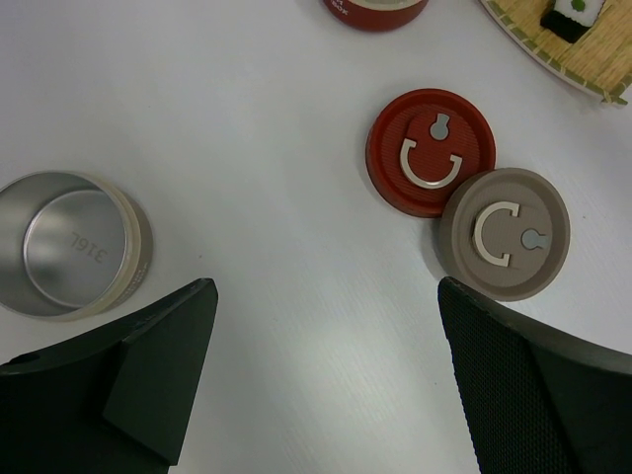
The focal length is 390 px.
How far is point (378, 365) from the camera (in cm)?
33.8
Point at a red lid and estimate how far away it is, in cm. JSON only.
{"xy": [431, 140], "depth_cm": 34.4}
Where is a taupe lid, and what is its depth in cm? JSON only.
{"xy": [506, 222], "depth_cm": 32.7}
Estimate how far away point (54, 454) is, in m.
0.068
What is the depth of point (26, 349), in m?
0.320
